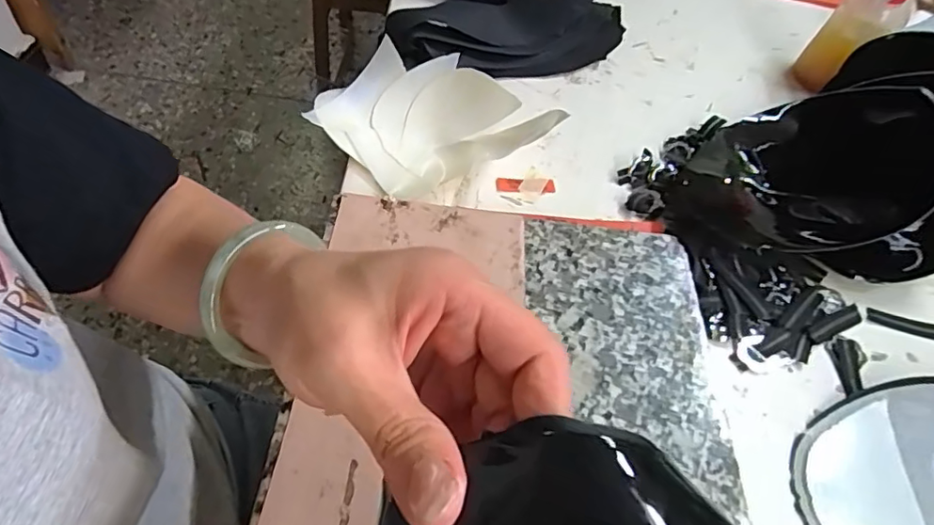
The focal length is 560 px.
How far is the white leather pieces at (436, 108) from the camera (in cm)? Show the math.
Opposite edges: (383, 35), (508, 155)
Physical size: about 15.8 cm
Size in pixels = sqrt((508 - 383)^2 + (155 - 35)^2) = 173 px
Distance from the camera = focal length * physical size / size in pixels = 560 * 15.8 / 173 = 51.1 cm
